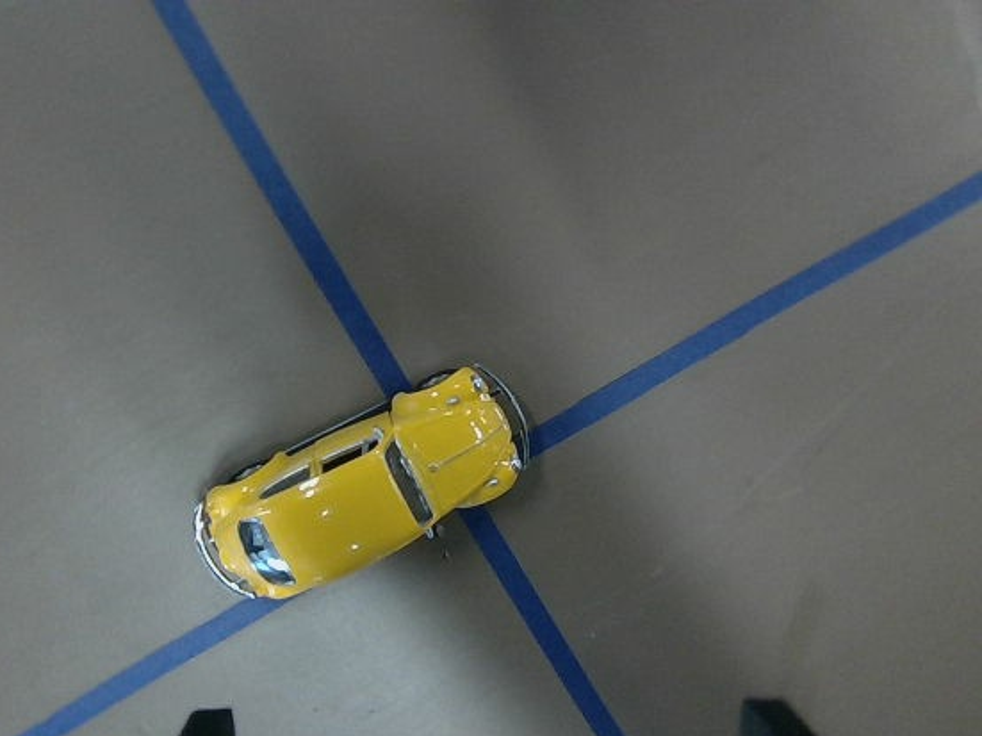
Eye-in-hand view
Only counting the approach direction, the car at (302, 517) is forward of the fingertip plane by 0.118 m.
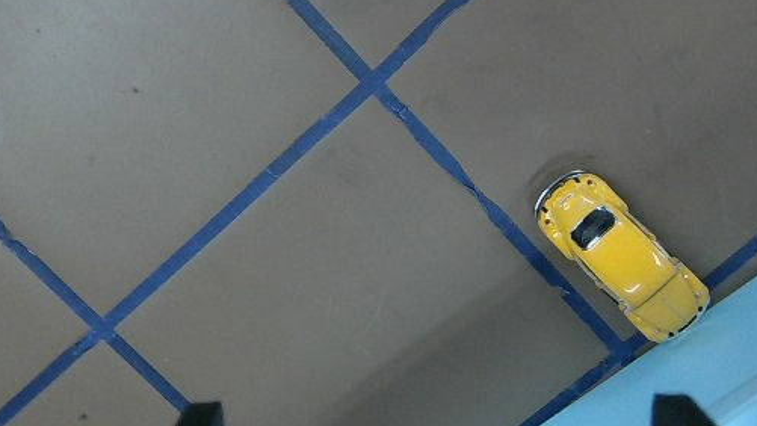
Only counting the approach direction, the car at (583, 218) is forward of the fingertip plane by 0.248 m.
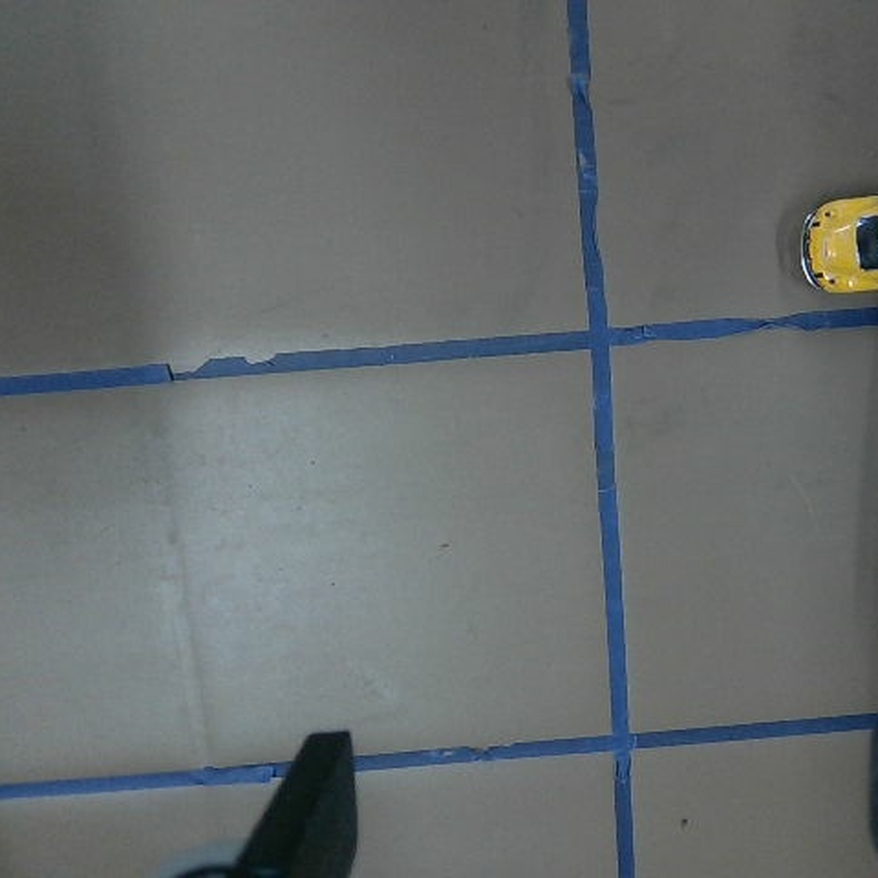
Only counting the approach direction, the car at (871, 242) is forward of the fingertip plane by 0.279 m.
